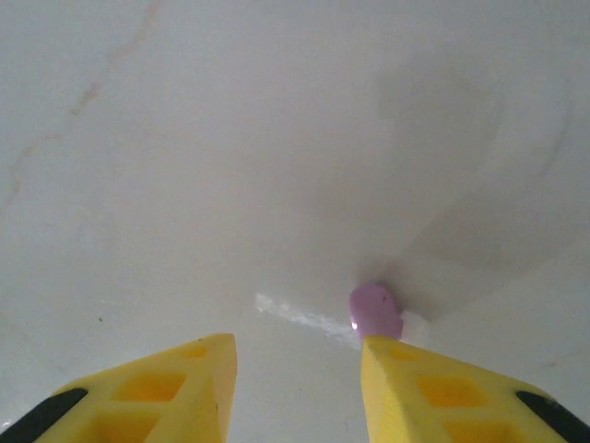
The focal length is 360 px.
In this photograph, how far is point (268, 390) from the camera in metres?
0.15

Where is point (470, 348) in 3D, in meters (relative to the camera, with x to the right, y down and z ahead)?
(0.057, 0.041, 0.115)

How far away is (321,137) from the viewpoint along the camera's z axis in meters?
0.11

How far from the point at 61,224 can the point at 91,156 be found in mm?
39

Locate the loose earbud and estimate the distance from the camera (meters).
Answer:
(375, 311), 0.114 meters

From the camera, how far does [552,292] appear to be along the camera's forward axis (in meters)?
0.10

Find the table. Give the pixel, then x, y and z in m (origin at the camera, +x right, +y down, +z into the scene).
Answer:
[230, 138], at (-0.020, -0.027, 0.119)

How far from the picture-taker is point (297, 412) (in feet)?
0.48

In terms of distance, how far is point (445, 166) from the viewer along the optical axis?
10.1 cm

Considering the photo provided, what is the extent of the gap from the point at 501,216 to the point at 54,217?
0.17 meters

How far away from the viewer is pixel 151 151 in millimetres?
130

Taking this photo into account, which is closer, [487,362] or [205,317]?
[487,362]

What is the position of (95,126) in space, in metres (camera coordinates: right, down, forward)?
(-0.074, -0.035, 0.135)

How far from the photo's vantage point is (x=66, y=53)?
129 mm

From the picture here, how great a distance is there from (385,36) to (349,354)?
10.3 cm

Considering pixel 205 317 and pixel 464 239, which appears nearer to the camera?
pixel 464 239

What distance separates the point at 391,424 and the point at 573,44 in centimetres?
9.4

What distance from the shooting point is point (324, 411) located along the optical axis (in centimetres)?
14.1

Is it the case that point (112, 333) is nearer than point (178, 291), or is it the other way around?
point (178, 291)
